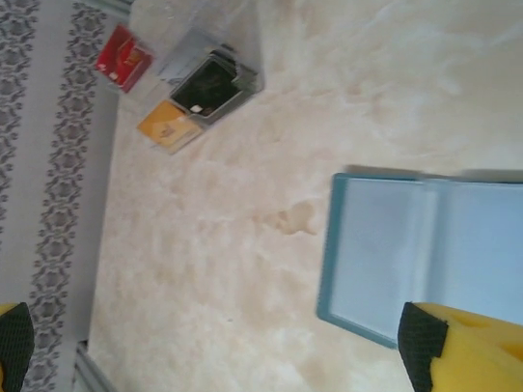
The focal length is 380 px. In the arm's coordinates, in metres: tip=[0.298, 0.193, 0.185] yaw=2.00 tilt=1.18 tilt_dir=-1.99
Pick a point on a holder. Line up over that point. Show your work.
Holder: at (426, 262)
Spot straight below the gripper: (510, 310)
Error right in the picture ~ -0.035 m
Error up in the picture ~ 0.026 m
Picture right, in the arm's axes = (cos(yaw), sin(yaw)) = (cos(2.00), sin(2.00)) = (-0.416, 0.909)
Picture up, in the arm's axes = (-sin(yaw), cos(yaw)) = (-0.909, -0.416)
Move = error right * picture right + error up * picture up = -0.035 * (-0.416, 0.909) + 0.026 * (-0.909, -0.416) = (-0.009, -0.043) m
Target = tip + move = (0.298, 0.193) + (-0.009, -0.043) = (0.289, 0.150) m
Distance to move = sqrt((-0.009)**2 + (-0.043)**2) = 0.044 m
Lined up already (within 0.02 m)? 0.044 >= 0.02, so no
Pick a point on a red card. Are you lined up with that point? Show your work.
Red card: at (123, 57)
Spot straight below the gripper: (510, 310)
Error right in the picture ~ -0.302 m
Error up in the picture ~ 0.286 m
Picture right, in the arm's axes = (cos(yaw), sin(yaw)) = (cos(2.00), sin(2.00)) = (-0.416, 0.909)
Picture up, in the arm's axes = (-sin(yaw), cos(yaw)) = (-0.909, -0.416)
Move = error right * picture right + error up * picture up = -0.302 * (-0.416, 0.909) + 0.286 * (-0.909, -0.416) = (-0.134, -0.393) m
Target = tip + move = (0.298, 0.193) + (-0.134, -0.393) = (0.164, -0.200) m
Distance to move = sqrt((-0.134)**2 + (-0.393)**2) = 0.415 m
Lined up (within 0.02 m)? 0.415 >= 0.02, so no
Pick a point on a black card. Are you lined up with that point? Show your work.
Black card: at (209, 83)
Spot straight below the gripper: (510, 310)
Error right in the picture ~ -0.201 m
Error up in the picture ~ 0.215 m
Picture right, in the arm's axes = (cos(yaw), sin(yaw)) = (cos(2.00), sin(2.00)) = (-0.416, 0.909)
Picture up, in the arm's axes = (-sin(yaw), cos(yaw)) = (-0.909, -0.416)
Move = error right * picture right + error up * picture up = -0.201 * (-0.416, 0.909) + 0.215 * (-0.909, -0.416) = (-0.112, -0.272) m
Target = tip + move = (0.298, 0.193) + (-0.112, -0.272) = (0.186, -0.079) m
Distance to move = sqrt((-0.112)**2 + (-0.272)**2) = 0.294 m
Lined up (within 0.02 m)? 0.294 >= 0.02, so no
